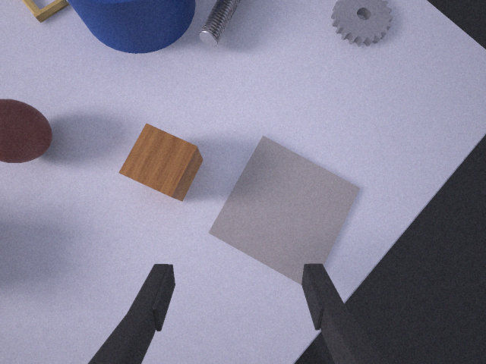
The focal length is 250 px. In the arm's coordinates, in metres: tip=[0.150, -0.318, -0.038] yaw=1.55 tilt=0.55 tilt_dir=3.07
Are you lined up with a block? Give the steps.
Block: pixel (162, 162)
Spot straight below the gripper: (236, 258)
Error right in the image ≈ -0.047 m
Error up in the image ≈ 0.064 m
Image right, in the arm's axes = (cos(yaw), sin(yaw)) = (cos(1.55), sin(1.55)) = (0.021, 1.000)
Image up, in the arm's axes = (-sin(yaw), cos(yaw)) = (-1.000, 0.021)
Move = error right · image right + error up · image up = -0.047 · (0.021, 1.000) + 0.064 · (-1.000, 0.021) = (-0.065, -0.046) m
New position = tip + move = (0.150, -0.318) + (-0.065, -0.046) = (0.085, -0.364) m
Distance to move = √((-0.065)² + (-0.046)²) = 0.080 m
Lined up (within 0.02 m)? 0.080 ≥ 0.02, so no
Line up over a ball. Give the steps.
Ball: pixel (22, 132)
Spot straight below the gripper: (236, 258)
Error right in the image ≈ -0.137 m
Error up in the image ≈ 0.082 m
Image right, in the arm's axes = (cos(yaw), sin(yaw)) = (cos(1.55), sin(1.55)) = (0.021, 1.000)
Image up, in the arm's axes = (-sin(yaw), cos(yaw)) = (-1.000, 0.021)
Move = error right · image right + error up · image up = -0.137 · (0.021, 1.000) + 0.082 · (-1.000, 0.021) = (-0.085, -0.135) m
New position = tip + move = (0.150, -0.318) + (-0.085, -0.135) = (0.065, -0.453) m
Distance to move = √((-0.085)² + (-0.135)²) = 0.160 m
Lined up to begin with (within 0.02 m)? 0.160 ≥ 0.02, so no
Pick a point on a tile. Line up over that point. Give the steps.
Tile: pixel (285, 210)
Spot straight below the gripper: (236, 258)
Error right in the image ≈ 0.036 m
Error up in the image ≈ 0.036 m
Image right, in the arm's axes = (cos(yaw), sin(yaw)) = (cos(1.55), sin(1.55)) = (0.021, 1.000)
Image up, in the arm's axes = (-sin(yaw), cos(yaw)) = (-1.000, 0.021)
Move = error right · image right + error up · image up = 0.036 · (0.021, 1.000) + 0.036 · (-1.000, 0.021) = (-0.035, 0.037) m
New position = tip + move = (0.150, -0.318) + (-0.035, 0.037) = (0.115, -0.281) m
Distance to move = √((-0.035)² + 0.037²) = 0.051 m
Lined up to begin with (within 0.02 m)? 0.051 ≥ 0.02, so no
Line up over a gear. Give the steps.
Gear: pixel (360, 26)
Spot straight below the gripper: (236, 258)
Error right in the image ≈ 0.103 m
Error up in the image ≈ 0.191 m
Image right, in the arm's axes = (cos(yaw), sin(yaw)) = (cos(1.55), sin(1.55)) = (0.021, 1.000)
Image up, in the arm's axes = (-sin(yaw), cos(yaw)) = (-1.000, 0.021)
Move = error right · image right + error up · image up = 0.103 · (0.021, 1.000) + 0.191 · (-1.000, 0.021) = (-0.189, 0.107) m
New position = tip + move = (0.150, -0.318) + (-0.189, 0.107) = (-0.039, -0.211) m
Distance to move = √((-0.189)² + 0.107²) = 0.217 m
Lined up to begin with (within 0.02 m)? 0.217 ≥ 0.02, so no
